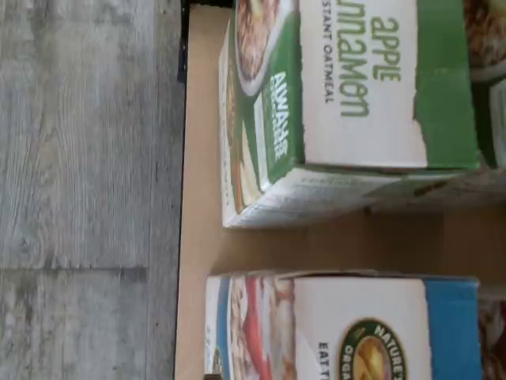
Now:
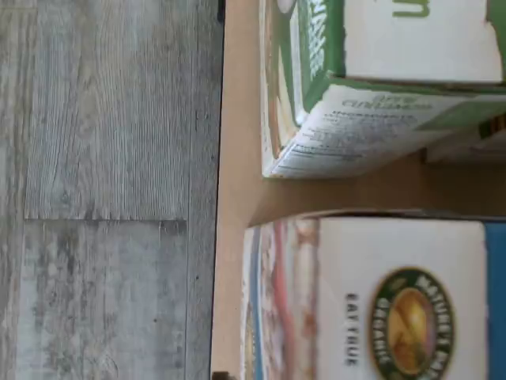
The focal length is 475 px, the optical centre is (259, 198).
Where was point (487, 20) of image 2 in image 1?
[414, 118]
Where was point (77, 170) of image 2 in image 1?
[37, 220]
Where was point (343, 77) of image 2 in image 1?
[303, 163]
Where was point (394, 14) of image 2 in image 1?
[341, 114]
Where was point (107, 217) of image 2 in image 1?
[66, 265]
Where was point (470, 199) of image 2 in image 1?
[408, 245]
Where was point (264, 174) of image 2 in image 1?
[224, 225]
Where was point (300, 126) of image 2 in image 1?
[263, 192]
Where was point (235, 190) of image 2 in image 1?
[197, 239]
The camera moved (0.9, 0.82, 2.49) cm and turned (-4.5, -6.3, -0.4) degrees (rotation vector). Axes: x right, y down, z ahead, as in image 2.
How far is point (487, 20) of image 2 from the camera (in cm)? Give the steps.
In image 1: (414, 118)
Lens distortion: small
Without the rotation = (414, 118) rotated by (4.5, 6.3, 0.4) degrees = (478, 76)
Parallax in y = 76 - 20 = 56 px
Pixels from centre = 76 - 198 = -122 px
Depth = (focal length * move down - pixels from centre * move ahead) / parallax = (475 * 0.82 - (-122) * 2.49) / 56 = (389.5 - (-303.78)) / 56 = 693.28 / 56 = 12.4 cm
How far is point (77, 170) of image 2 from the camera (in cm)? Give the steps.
In image 1: (37, 220)
Lens distortion: small
Without the rotation = (37, 220) rotated by (4.5, 6.3, 0.4) degrees = (98, 181)
Parallax in x = 98 - 77 = 21 px
Pixels from centre = 98 - 259 = -161 px
Depth = (focal length * move right - pixels from centre * move ahead) / parallax = (475 * 0.9 - (-161) * 2.49) / 21 = (427.5 - (-400.89)) / 21 = 828.39 / 21 = 39.4 cm
